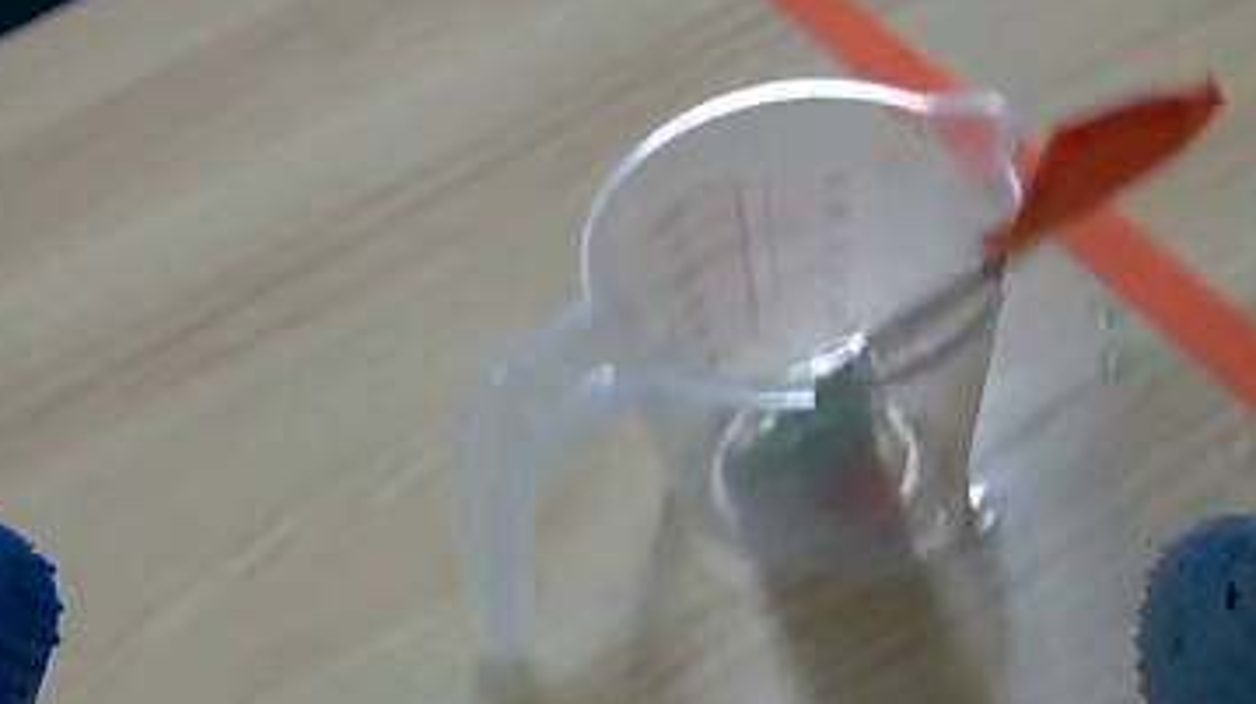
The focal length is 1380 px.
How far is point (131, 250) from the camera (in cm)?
47.2
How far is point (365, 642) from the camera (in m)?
0.359
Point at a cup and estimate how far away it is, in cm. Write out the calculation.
Position in the image: (785, 302)
Opposite edges: (687, 112), (787, 567)
Size in the image = √((787 - 687)² + (567 - 112)²) = 466 px
Physical size ≈ 10.9 cm
Distance = focal length · physical size / size in the image = 1380 · 10.9 / 466 = 32.3 cm
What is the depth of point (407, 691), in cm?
34.8
